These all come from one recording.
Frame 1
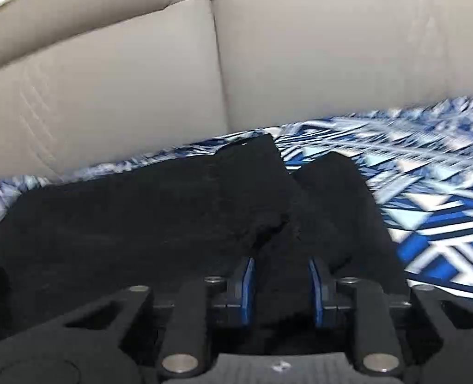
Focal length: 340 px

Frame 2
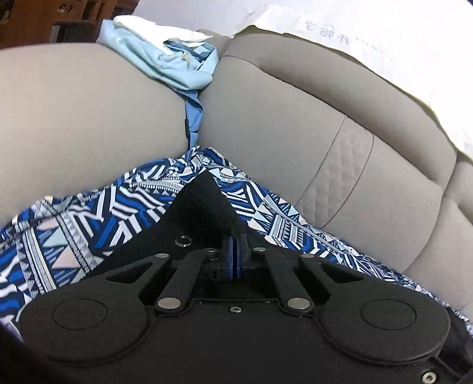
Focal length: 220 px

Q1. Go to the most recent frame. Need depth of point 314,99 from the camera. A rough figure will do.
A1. The depth is 429 millimetres.

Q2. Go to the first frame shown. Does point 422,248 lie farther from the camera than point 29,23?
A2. No.

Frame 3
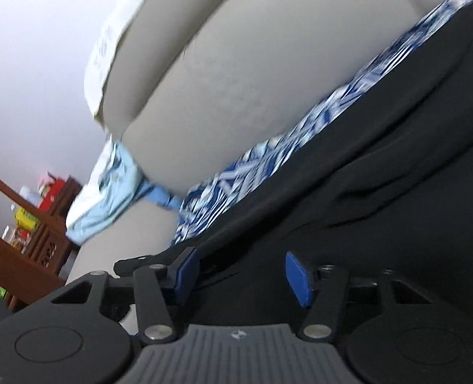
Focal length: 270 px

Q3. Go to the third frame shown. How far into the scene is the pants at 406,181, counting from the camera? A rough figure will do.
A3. Estimated at 163 millimetres.

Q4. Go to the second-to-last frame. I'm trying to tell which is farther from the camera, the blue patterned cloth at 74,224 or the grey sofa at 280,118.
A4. The grey sofa is deeper.

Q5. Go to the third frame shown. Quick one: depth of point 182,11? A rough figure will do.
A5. 404 millimetres or so.

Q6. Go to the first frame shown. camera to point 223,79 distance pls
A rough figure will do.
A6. I'd estimate 542 millimetres.

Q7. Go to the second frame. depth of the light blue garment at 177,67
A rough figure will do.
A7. 407 millimetres or so.

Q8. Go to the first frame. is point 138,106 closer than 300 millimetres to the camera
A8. No.

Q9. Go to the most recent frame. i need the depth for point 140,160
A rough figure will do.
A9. Close to 641 millimetres.

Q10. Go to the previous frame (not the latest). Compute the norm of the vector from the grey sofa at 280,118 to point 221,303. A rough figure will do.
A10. Roughly 420 millimetres in a straight line.

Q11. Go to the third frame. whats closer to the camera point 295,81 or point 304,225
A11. Point 304,225, by the look of it.

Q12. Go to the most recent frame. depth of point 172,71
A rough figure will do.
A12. Depth: 482 millimetres.

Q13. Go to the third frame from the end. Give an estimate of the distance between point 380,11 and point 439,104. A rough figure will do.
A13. My estimate is 183 millimetres.

